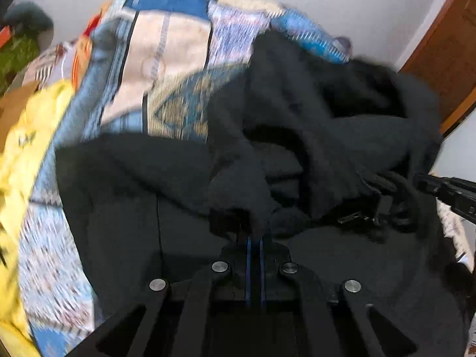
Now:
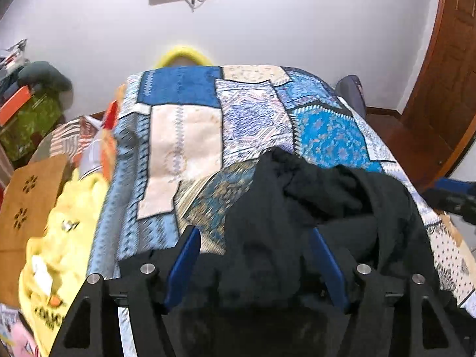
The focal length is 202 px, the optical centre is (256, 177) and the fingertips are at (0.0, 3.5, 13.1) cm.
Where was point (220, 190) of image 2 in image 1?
[201, 85]
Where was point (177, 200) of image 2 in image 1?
[149, 97]
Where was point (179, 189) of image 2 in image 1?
[153, 88]
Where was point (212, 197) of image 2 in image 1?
[191, 93]
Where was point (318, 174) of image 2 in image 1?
[333, 65]
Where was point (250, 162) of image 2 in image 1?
[239, 64]
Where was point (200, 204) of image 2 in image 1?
[176, 101]
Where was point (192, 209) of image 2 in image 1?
[166, 107]
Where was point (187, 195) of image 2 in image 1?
[161, 91]
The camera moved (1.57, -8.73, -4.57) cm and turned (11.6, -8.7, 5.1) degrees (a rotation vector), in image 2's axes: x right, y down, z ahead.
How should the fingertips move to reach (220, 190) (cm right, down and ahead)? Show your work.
In image 1: (201, 85)
Lens distortion: too large to triangulate
Depth by eye: about 32.3 cm
Right of the camera: about -5.9 cm
Down from the camera: about 2.0 cm
From the fingertips = (right, down, depth) - fingertips = (-5.9, 2.0, 32.3) - (0.0, 3.5, 13.1) = (-5.9, -1.5, 19.2) cm
Between the fingers? no
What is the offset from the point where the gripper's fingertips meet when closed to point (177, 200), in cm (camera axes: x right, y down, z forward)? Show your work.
In image 1: (149, 97)
Lens distortion: too large to triangulate
Depth by eye: about 31.8 cm
Right of the camera: about -13.2 cm
Down from the camera: about 3.7 cm
From the fingertips = (right, down, depth) - fingertips = (-13.2, 3.7, 31.8) - (0.0, 3.5, 13.1) = (-13.2, 0.2, 18.7) cm
Between the fingers? no
